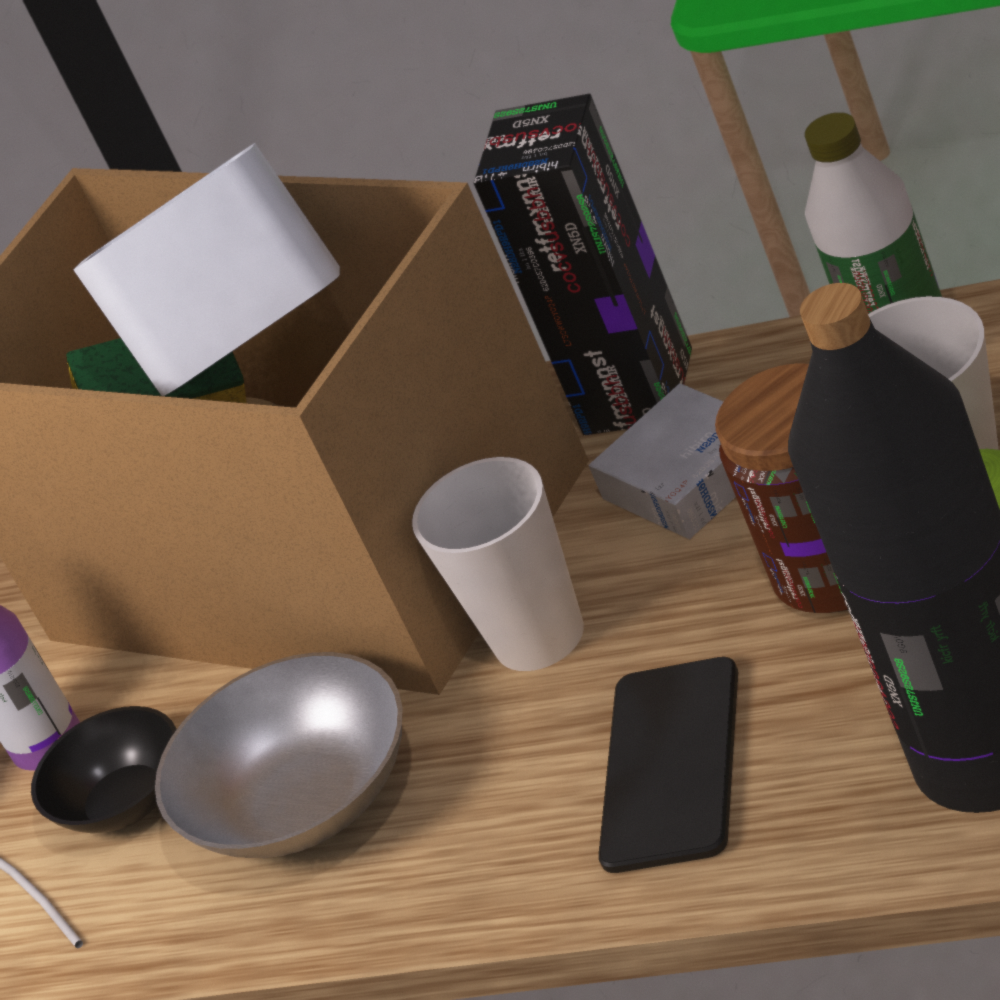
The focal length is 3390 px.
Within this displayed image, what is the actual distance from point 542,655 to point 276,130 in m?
2.391

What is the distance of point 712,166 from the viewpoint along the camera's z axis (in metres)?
3.868

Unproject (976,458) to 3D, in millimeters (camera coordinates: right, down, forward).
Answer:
(231, -20, 1645)

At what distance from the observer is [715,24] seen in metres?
3.214

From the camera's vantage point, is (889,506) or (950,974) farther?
(950,974)

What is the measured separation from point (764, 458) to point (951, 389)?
0.700 ft

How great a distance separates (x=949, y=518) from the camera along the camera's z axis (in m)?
1.635

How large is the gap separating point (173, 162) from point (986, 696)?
2.304 meters

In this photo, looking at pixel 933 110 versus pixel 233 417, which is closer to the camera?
pixel 233 417

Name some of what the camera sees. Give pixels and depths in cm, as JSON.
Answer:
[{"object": "cup", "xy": [503, 559], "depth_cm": 189.2}, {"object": "box", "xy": [668, 464], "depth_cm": 200.8}]

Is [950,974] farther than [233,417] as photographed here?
Yes

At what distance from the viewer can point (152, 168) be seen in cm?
381.2

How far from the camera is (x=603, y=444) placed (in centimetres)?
209.2

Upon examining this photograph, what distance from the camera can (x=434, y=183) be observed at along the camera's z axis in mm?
1963

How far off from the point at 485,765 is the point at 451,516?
0.147 m

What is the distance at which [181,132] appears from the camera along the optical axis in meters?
4.332

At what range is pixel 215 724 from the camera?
197.2 centimetres

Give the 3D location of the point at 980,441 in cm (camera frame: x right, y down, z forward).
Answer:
(27.3, -3.3, 192.9)
